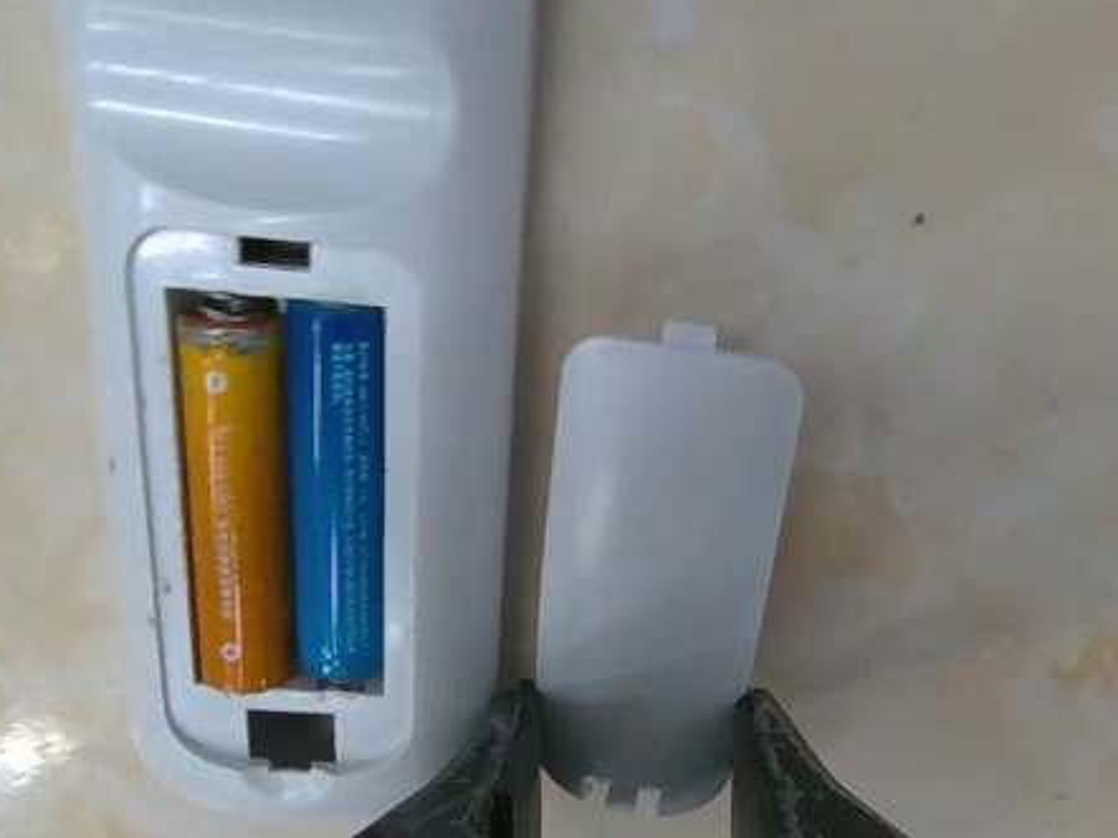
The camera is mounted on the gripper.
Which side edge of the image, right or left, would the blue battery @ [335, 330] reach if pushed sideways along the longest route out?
Right
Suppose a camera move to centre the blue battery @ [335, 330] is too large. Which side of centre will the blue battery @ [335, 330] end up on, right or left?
Right
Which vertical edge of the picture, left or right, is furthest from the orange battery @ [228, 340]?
Right
